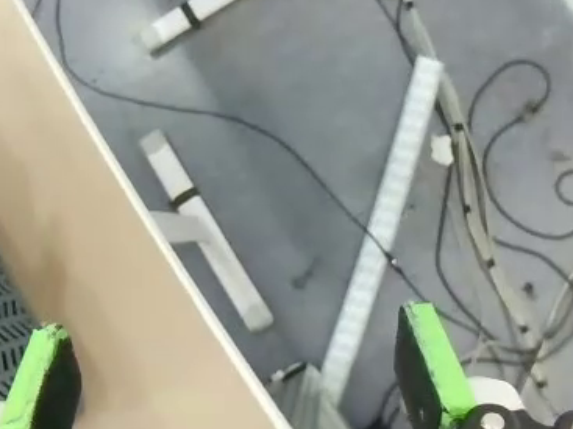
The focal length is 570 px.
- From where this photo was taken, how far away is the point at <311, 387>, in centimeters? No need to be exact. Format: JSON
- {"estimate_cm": 120}
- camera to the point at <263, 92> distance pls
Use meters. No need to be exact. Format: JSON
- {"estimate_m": 1.29}
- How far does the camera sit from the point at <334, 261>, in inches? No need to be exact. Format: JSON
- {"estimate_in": 50}
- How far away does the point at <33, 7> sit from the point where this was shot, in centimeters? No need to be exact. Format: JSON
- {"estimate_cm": 134}
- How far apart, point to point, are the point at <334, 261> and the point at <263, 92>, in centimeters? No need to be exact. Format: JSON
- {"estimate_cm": 42}
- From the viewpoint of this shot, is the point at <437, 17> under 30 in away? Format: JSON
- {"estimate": false}
